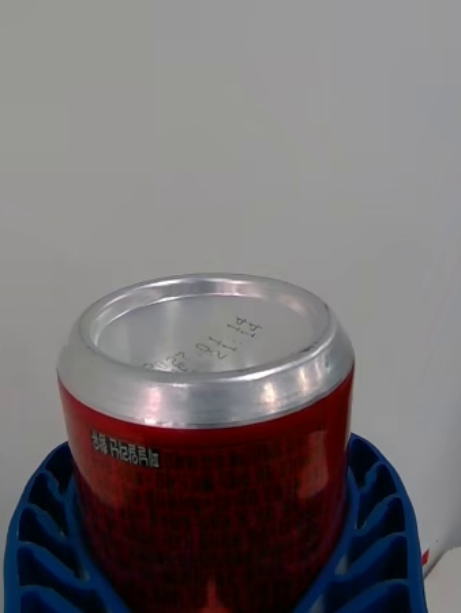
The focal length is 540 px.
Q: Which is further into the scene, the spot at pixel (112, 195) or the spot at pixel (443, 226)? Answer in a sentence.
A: Of the two, the spot at pixel (112, 195) and the spot at pixel (443, 226), the farther is the spot at pixel (443, 226).
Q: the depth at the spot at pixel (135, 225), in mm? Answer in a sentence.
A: From the lens, the spot at pixel (135, 225) is about 233 millimeters away.
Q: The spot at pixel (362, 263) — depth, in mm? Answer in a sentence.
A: In camera coordinates, the spot at pixel (362, 263) has a depth of 368 millimeters.
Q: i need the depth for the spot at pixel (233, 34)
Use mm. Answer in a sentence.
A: In this image, the depth of the spot at pixel (233, 34) is roughly 241 millimeters.
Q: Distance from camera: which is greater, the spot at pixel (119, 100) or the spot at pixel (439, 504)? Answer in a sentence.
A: Comparing how far the spot at pixel (119, 100) and the spot at pixel (439, 504) are from the camera, the farther is the spot at pixel (439, 504).
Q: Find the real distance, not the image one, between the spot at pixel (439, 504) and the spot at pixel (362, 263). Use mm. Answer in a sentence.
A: The distance of the spot at pixel (439, 504) from the spot at pixel (362, 263) is about 365 millimeters.
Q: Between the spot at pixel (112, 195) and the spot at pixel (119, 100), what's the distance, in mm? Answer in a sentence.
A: The spot at pixel (119, 100) lies at a distance from the spot at pixel (112, 195) of about 39 millimeters.
